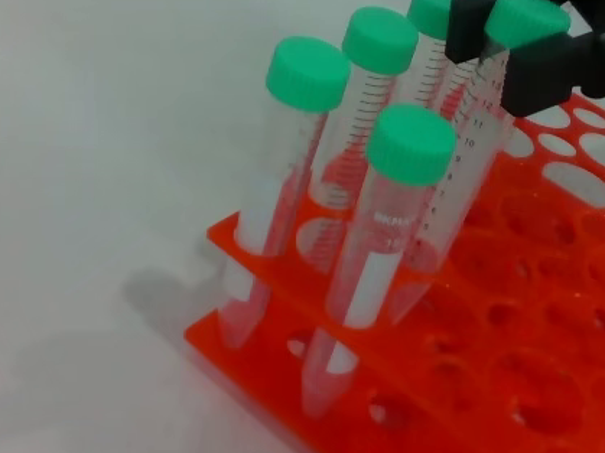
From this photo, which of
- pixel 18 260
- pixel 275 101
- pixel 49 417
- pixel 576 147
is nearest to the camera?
pixel 275 101

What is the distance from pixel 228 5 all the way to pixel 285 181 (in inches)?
10.28

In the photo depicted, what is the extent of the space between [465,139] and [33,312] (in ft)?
0.48

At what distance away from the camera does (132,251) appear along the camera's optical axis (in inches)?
12.49

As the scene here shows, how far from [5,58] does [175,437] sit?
20.3 centimetres

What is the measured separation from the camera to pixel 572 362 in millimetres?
257

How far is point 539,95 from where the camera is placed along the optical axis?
0.23 m

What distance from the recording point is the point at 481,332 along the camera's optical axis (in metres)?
0.26

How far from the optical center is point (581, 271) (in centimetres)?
29.0

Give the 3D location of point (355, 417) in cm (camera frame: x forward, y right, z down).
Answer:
(27.2, 1.6, 5.9)

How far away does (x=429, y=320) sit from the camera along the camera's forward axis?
0.847ft

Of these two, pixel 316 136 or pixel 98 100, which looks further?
pixel 98 100

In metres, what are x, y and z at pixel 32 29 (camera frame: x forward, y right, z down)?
(0.408, -0.124, -0.091)

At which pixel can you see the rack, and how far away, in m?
(602, 404), 0.249 m

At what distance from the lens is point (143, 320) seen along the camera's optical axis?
29.5cm

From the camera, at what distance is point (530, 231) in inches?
12.05

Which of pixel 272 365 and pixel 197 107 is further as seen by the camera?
pixel 197 107

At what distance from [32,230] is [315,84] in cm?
14.2
